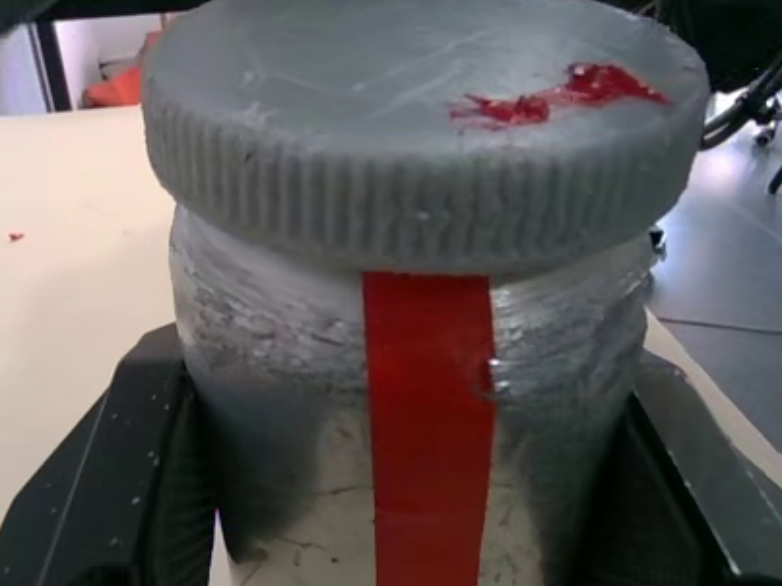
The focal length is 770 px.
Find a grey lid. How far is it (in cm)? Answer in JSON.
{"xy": [313, 123], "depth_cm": 5.6}
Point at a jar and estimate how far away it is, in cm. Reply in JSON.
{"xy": [398, 392], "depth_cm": 6.0}
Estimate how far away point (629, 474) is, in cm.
6.9
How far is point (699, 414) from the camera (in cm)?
7.0
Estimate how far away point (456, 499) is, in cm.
6.4
